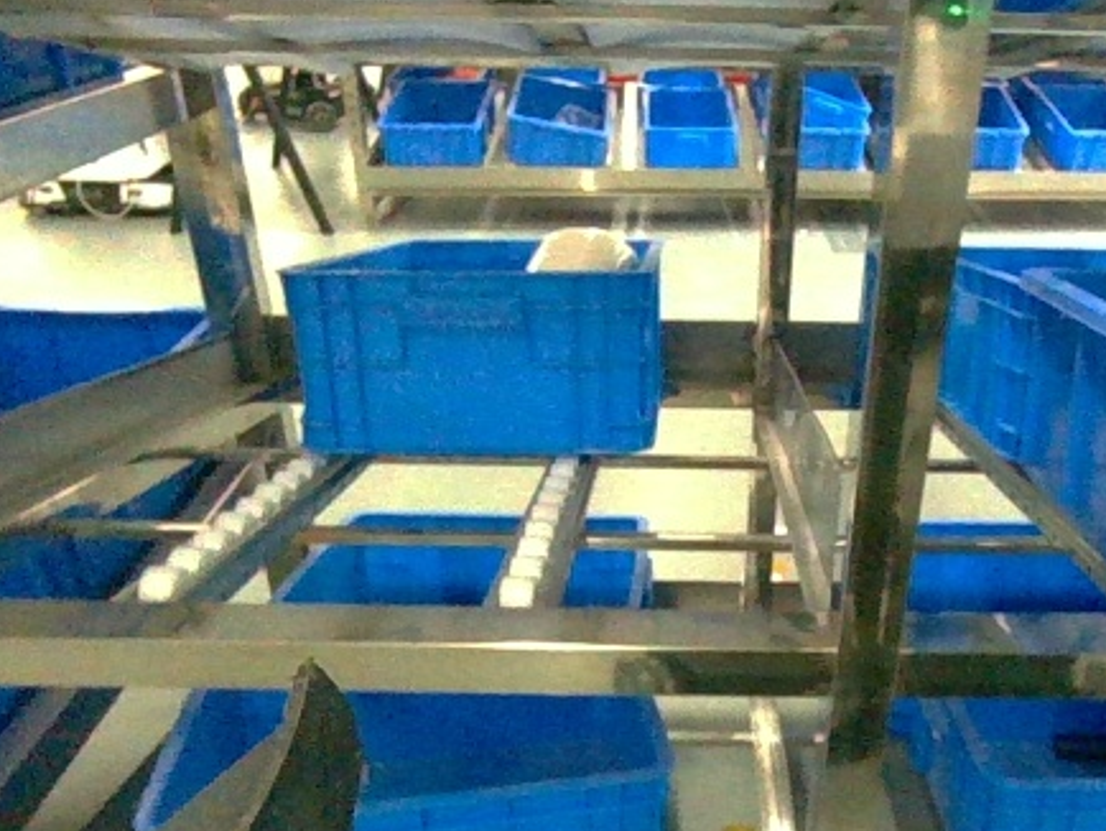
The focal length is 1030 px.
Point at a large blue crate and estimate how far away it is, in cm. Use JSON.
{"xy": [439, 347], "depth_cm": 87.2}
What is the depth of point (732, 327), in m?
1.273
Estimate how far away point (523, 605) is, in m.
0.659
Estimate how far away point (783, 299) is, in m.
1.239
